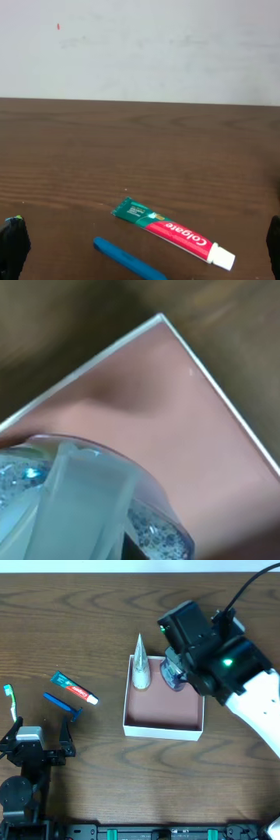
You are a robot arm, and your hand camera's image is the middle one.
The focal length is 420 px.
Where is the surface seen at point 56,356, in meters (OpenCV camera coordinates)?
(-0.070, -0.053, 0.348)

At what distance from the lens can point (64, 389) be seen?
1.129 feet

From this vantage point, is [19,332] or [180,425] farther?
[19,332]

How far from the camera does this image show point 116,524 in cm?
8.9

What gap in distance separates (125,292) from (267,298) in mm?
100

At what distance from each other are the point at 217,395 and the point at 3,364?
0.18 meters

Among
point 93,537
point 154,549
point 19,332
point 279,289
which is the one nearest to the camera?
point 93,537

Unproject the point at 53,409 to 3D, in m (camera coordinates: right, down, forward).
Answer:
(-0.072, -0.008, 0.347)

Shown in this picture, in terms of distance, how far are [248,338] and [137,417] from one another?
0.10 m

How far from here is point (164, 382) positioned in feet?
1.09

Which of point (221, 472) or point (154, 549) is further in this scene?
point (221, 472)

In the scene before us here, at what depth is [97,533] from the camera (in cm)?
8.5

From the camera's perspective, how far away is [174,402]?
33.2cm

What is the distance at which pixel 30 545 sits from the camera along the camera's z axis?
0.264 ft

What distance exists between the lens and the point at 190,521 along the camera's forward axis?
1.091 feet

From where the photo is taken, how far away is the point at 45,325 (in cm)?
34.9

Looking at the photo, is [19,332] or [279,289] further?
[19,332]

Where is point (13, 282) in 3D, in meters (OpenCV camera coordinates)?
(-0.110, -0.123, 0.352)

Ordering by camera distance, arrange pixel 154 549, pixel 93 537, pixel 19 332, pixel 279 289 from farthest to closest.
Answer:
pixel 19 332 → pixel 279 289 → pixel 154 549 → pixel 93 537

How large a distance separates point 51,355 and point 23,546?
283 mm

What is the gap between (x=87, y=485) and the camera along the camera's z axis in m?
0.09

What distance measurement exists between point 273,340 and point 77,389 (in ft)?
0.47

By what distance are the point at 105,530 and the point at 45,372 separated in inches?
11.04
